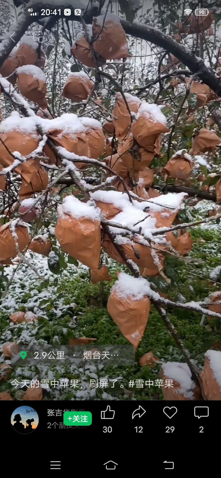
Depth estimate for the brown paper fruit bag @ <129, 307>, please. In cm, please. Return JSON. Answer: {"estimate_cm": 72.5}
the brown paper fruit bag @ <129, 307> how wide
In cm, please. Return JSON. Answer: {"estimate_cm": 9.1}
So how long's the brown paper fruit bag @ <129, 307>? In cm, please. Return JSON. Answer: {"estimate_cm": 16.0}
